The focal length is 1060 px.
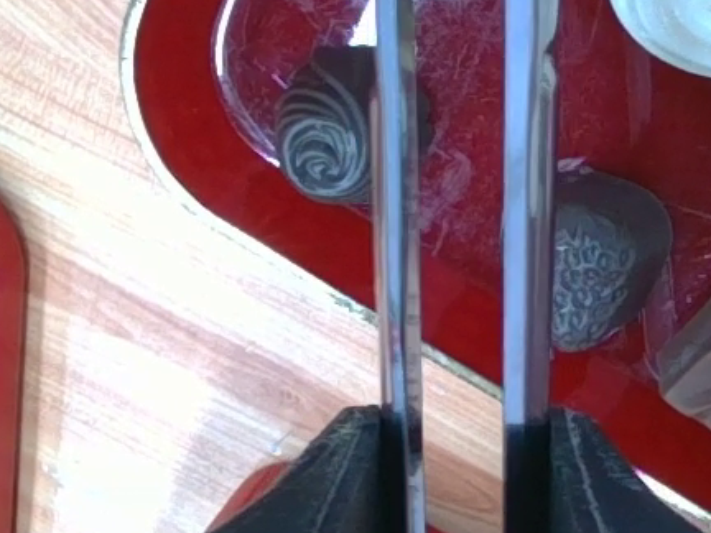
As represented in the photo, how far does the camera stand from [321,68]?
193 millimetres

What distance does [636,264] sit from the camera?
0.18m

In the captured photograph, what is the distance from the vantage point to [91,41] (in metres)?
0.22

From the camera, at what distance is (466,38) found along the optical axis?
0.19m

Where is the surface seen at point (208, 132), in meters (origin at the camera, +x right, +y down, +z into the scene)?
(-0.027, -0.025, 0.206)

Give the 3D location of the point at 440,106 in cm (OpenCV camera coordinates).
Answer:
(1.6, -2.9, 19.7)

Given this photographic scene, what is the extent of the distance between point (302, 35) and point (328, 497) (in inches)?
4.55

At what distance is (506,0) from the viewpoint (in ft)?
0.59

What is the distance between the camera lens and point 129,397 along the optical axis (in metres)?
0.26

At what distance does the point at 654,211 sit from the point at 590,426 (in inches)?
2.75

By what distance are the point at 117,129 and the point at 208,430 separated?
2.84 inches

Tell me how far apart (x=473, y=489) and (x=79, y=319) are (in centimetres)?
9.8

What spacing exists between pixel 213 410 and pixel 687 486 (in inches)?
4.27

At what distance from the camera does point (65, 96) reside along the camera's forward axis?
8.99 inches

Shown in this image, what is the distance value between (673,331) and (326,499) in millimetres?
112

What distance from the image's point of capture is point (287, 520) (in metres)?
0.10

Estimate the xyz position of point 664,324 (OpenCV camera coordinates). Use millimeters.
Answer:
(59, 11, 197)

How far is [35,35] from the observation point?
0.737ft
